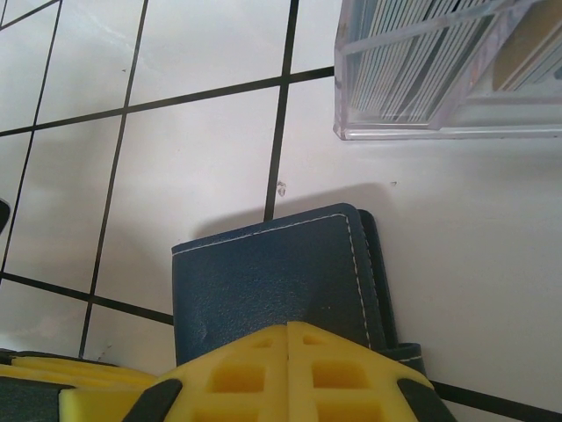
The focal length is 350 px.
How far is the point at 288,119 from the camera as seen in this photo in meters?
0.133

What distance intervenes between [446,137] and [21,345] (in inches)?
9.50

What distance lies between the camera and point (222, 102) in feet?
0.497

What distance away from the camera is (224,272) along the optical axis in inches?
4.58

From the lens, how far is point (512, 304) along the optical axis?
0.088 meters

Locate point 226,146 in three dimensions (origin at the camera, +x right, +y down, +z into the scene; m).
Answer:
(-0.023, -0.029, 0.146)

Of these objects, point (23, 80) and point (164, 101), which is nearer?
point (164, 101)

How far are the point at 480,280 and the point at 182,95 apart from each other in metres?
0.145

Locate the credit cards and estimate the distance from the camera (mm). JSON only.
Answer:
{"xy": [414, 79], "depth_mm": 80}

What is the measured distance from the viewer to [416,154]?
4.19 inches

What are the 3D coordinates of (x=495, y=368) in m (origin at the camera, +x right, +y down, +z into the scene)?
(0.055, 0.039, 0.087)

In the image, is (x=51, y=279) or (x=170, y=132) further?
(x=51, y=279)

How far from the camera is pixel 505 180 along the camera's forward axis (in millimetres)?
93

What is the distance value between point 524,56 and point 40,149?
262 millimetres

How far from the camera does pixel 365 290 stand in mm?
95

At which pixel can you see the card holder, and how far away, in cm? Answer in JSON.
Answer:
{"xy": [272, 273], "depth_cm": 10.8}

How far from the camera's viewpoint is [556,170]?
0.290 feet

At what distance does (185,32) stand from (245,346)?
159 millimetres

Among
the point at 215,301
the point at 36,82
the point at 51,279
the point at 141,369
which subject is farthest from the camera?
the point at 36,82
